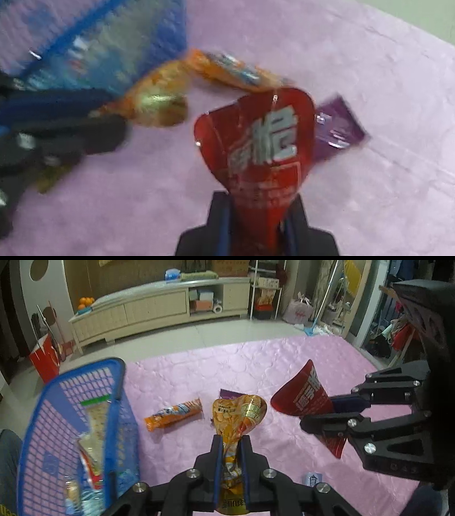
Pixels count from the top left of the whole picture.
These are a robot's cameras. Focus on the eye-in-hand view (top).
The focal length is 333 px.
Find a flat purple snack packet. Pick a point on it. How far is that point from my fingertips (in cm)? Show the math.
Where the fingertips would meet: pixel (258, 209), depth ≈ 12.9 cm
Flat purple snack packet: pixel (336, 126), depth ≈ 29.9 cm
Ahead = object depth - fingertip depth = 29.9 - 12.9 = 17.0 cm
Right of the fingertips ≈ 7.4 cm
Down from the fingertips ≈ -2.8 cm
Distance = sqrt(ahead^2 + right^2 + down^2) = sqrt(17.0^2 + 7.4^2 + (-2.8)^2) = 18.8 cm
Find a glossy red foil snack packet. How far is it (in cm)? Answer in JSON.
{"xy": [260, 145], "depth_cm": 10.0}
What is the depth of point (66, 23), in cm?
35.8
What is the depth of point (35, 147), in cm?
10.7
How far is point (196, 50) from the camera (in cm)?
33.5
